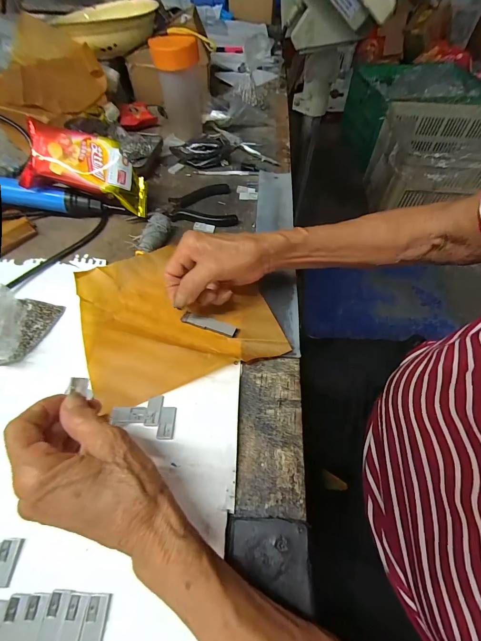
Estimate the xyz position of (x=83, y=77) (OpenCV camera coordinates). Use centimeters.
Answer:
(-27.6, -42.5, 52.7)

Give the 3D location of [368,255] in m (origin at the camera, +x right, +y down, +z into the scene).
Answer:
(0.138, -0.070, 0.324)

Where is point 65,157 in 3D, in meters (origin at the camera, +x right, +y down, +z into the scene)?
(-0.221, -0.205, 0.379)

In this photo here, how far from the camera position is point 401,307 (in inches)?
41.80

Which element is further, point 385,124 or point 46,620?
point 385,124

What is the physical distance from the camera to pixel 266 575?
20.7 centimetres

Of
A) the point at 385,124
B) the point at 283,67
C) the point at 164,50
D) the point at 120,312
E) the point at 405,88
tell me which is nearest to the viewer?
the point at 120,312

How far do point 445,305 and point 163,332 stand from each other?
105.5cm

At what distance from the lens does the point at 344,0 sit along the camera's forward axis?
0.412 metres

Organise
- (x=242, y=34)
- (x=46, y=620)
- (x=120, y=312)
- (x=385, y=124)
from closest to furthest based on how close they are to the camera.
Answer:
(x=46, y=620)
(x=120, y=312)
(x=242, y=34)
(x=385, y=124)

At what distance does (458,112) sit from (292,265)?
71.95 inches

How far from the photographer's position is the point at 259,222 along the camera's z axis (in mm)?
436

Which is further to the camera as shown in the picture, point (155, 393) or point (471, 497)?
point (155, 393)

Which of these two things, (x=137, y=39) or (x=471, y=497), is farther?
(x=137, y=39)

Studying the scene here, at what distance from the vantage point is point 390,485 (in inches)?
10.70

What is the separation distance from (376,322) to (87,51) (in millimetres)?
1055

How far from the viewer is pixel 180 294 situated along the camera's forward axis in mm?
285

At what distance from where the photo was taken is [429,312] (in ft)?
3.420

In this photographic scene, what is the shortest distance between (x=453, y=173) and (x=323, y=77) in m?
0.959

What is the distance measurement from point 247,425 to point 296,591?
117 millimetres

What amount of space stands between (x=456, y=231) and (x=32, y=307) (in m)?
0.439

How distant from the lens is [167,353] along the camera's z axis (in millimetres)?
296

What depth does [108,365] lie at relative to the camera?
293 mm
